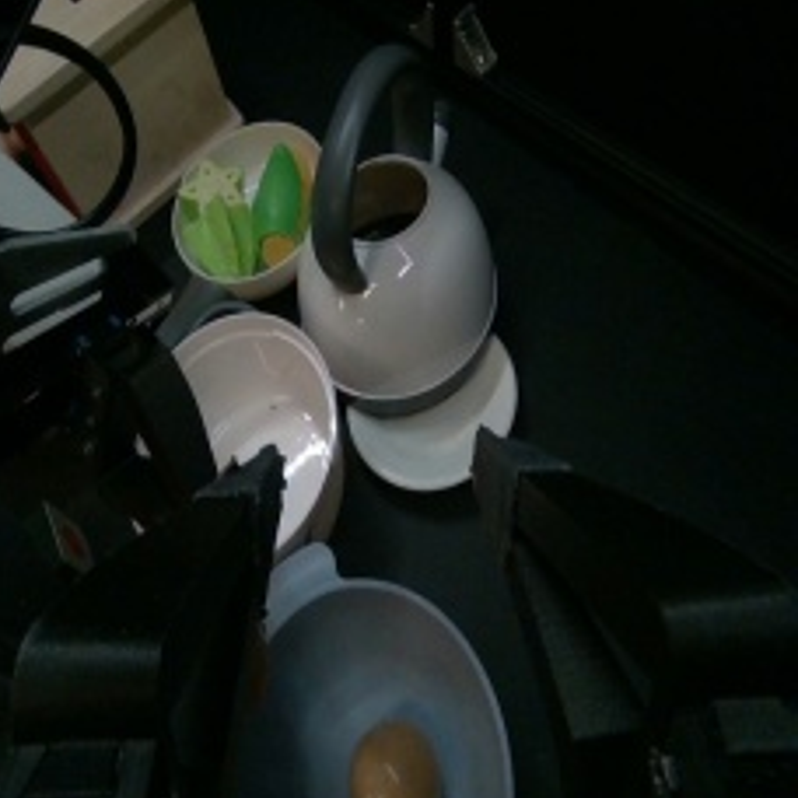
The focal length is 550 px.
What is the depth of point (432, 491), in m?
0.332
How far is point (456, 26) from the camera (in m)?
0.437
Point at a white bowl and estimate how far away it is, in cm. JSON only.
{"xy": [253, 379], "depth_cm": 36.3}
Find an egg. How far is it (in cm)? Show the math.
Location: (393, 771)
Edge pixels: (351, 784), (442, 784)
Size in the image = 442 - 351 = 91 px
Actual size ~ 4.2 cm
Depth = focal length * actual size / size in the image = 550 * 4.2 / 91 = 25.4 cm
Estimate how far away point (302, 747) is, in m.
0.277
